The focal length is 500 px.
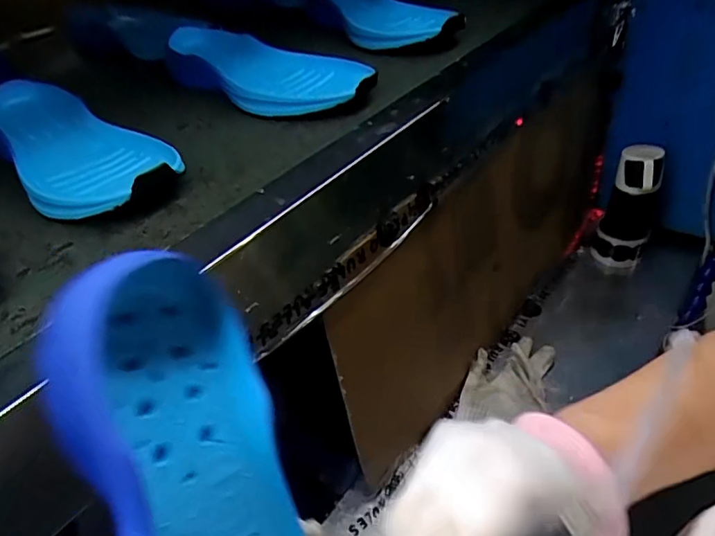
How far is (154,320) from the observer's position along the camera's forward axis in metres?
0.21

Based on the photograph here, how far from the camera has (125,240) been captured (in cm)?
35.7

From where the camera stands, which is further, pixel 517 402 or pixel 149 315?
pixel 517 402

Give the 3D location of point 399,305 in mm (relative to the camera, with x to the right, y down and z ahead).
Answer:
(45, 41, 541)

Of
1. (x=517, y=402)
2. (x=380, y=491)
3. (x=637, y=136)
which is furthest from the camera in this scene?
(x=637, y=136)

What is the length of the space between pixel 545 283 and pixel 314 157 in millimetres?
583

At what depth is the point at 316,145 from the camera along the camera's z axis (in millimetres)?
426

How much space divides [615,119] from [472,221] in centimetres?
40.9

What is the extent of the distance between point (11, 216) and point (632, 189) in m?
0.80

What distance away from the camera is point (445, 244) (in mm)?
581

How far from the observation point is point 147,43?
662 millimetres

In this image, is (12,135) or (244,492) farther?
(12,135)

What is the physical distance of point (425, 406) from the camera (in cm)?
64.4

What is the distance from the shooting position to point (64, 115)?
46.9 cm

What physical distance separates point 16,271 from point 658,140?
2.816ft

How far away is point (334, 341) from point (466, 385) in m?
0.32

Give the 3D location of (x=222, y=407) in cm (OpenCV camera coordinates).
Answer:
(-6.0, 6.2, 22.4)

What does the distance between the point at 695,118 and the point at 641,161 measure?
0.390ft

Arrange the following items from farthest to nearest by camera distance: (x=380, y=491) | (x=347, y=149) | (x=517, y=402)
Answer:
(x=517, y=402)
(x=380, y=491)
(x=347, y=149)

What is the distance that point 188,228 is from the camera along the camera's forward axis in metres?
0.36

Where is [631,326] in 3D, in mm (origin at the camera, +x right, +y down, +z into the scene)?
(424, 91, 778)

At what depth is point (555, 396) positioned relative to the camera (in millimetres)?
694

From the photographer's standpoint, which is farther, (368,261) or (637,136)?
(637,136)
